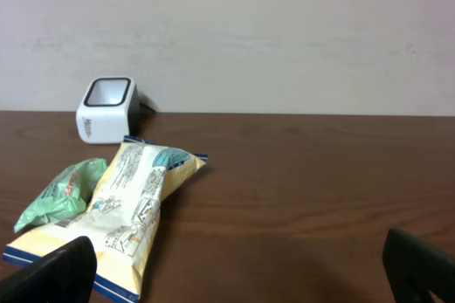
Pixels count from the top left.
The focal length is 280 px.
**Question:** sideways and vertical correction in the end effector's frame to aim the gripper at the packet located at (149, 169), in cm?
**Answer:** Left: 9.8 cm, then down: 7.9 cm.

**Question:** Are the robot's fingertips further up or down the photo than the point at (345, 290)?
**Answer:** Up.

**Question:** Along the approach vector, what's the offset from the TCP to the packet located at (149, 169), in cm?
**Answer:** 21.9 cm.

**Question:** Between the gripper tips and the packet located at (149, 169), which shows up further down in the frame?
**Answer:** The gripper tips.

